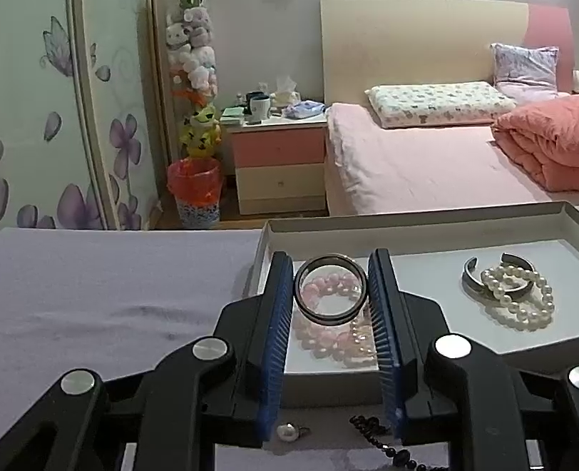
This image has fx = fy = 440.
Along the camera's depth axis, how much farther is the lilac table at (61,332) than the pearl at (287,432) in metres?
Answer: 0.08
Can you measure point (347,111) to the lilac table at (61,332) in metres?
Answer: 1.88
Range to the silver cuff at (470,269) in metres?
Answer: 0.38
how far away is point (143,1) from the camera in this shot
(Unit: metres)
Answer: 1.88
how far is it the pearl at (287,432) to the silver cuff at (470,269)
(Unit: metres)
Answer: 0.23
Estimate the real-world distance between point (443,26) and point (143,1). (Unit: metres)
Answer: 1.55
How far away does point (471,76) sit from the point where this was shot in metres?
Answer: 2.06
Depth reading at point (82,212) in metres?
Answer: 1.44
